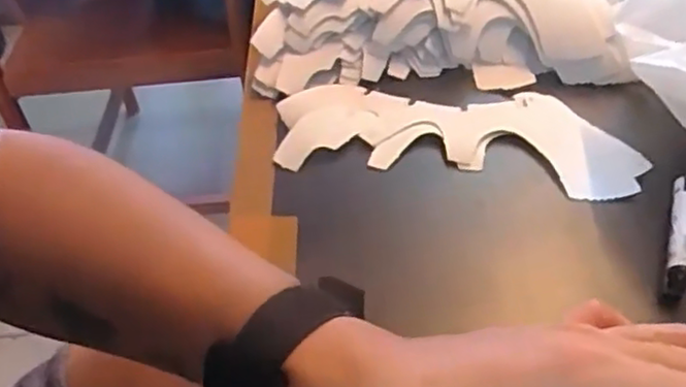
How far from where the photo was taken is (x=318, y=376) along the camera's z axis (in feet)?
0.793

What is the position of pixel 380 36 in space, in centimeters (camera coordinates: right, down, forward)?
(2.8, -11.9, 52.9)

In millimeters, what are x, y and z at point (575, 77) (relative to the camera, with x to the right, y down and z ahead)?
(169, -84, 509)

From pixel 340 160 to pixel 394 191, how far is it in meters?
0.046

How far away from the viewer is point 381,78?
532mm

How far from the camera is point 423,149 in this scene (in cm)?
47.6

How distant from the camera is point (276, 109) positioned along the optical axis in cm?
51.0

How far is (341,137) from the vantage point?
1.589 feet

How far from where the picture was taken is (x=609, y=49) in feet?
1.629

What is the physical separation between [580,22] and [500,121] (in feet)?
0.336

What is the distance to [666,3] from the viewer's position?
1.363 feet

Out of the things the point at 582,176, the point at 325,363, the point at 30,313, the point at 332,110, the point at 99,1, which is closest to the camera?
the point at 325,363

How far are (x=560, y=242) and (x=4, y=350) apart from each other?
127.2 cm

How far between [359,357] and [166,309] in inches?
3.25

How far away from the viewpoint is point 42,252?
29.0 centimetres

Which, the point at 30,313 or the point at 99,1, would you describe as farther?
the point at 99,1

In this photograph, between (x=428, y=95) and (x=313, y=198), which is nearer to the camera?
(x=313, y=198)

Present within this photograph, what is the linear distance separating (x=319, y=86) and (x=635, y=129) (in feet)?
0.767

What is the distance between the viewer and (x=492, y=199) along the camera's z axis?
44.0 cm

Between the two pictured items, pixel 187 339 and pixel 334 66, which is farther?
pixel 334 66

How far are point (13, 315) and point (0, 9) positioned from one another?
7.165 ft

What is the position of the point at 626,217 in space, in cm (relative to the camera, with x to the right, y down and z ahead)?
(17.2, 1.4, 42.6)

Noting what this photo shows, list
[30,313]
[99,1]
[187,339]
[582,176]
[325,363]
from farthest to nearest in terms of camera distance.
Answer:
[99,1], [582,176], [30,313], [187,339], [325,363]
